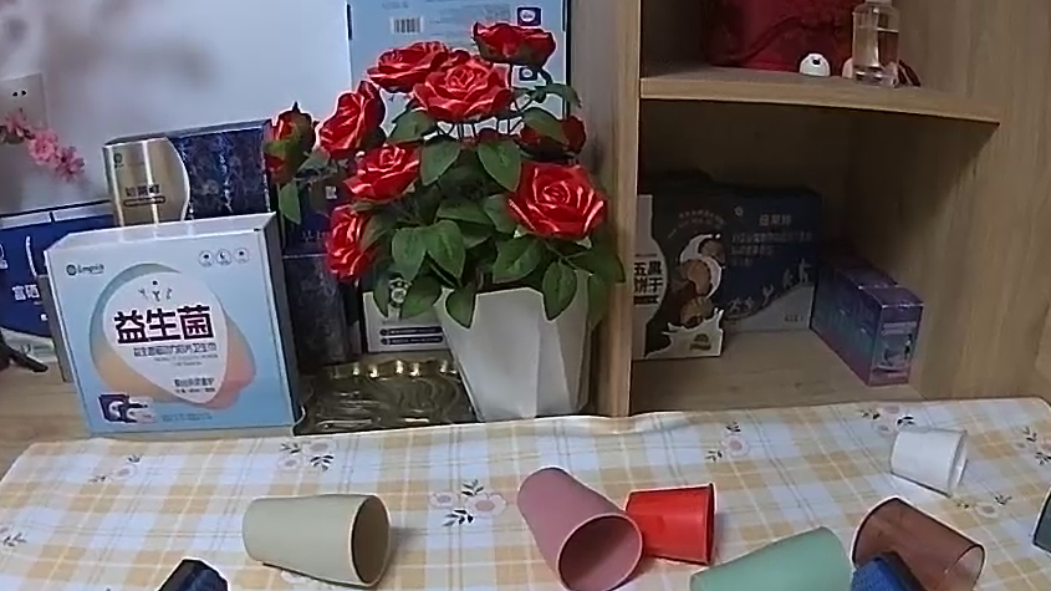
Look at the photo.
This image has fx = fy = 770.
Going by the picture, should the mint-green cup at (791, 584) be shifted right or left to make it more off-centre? Right
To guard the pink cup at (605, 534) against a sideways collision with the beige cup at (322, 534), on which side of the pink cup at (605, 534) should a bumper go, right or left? Left
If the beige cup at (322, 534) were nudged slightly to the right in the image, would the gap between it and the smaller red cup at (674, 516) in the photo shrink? Yes
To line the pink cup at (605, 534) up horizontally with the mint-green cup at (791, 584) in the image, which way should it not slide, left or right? Left
